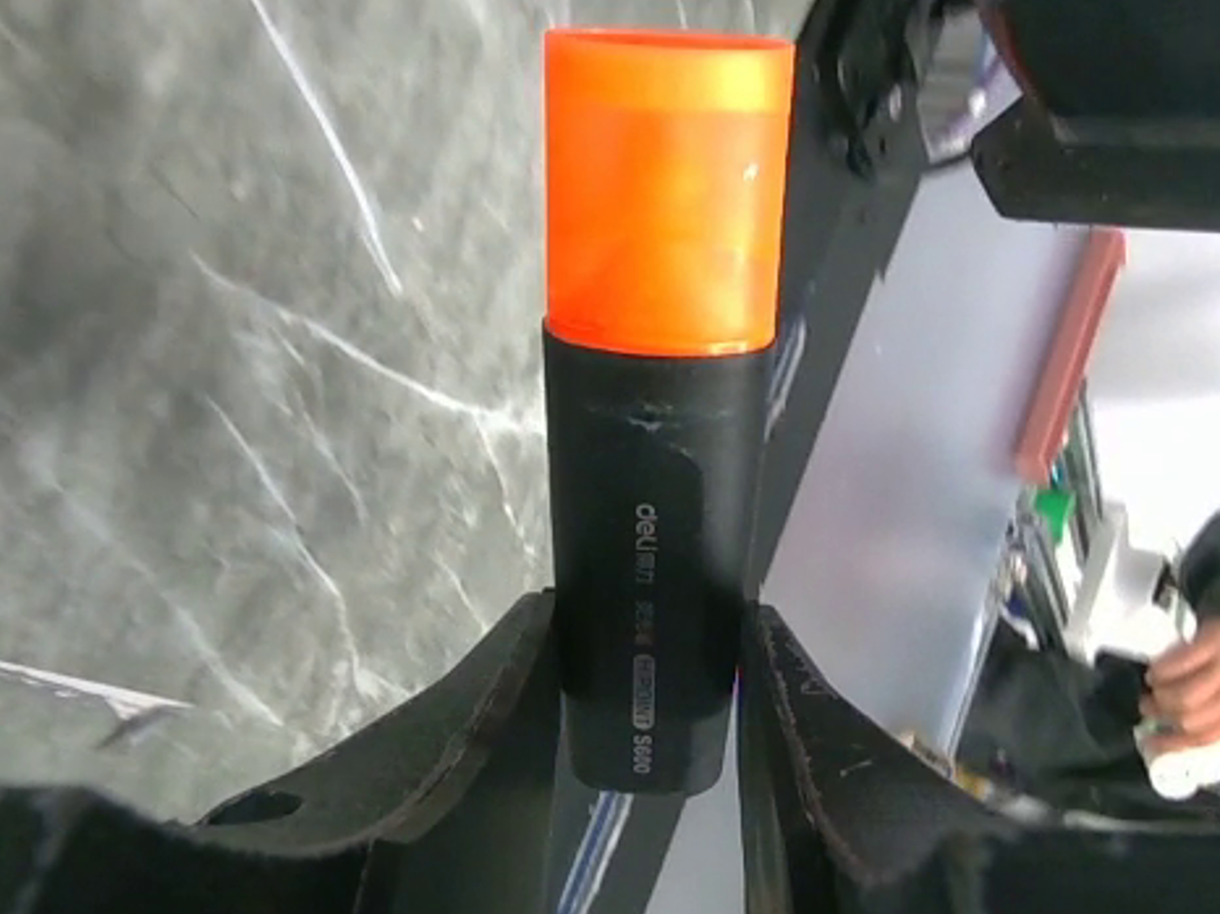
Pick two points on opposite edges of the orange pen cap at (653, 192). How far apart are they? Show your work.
Real span ≈ 2.5 cm
Edges: (548, 192), (784, 192)
Span in the image = 784 - 548 = 236 px
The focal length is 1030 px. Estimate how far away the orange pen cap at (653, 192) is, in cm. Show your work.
Depth = focal length × real span / span in the image = 1030 × 2.5 / 236 = 10.9 cm
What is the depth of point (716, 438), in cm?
12.1
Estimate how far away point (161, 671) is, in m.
0.195
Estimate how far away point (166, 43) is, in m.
0.170
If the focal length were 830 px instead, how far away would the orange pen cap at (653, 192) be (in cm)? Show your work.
Depth = focal length × real span / span in the image = 830 × 2.5 / 236 = 8.8 cm
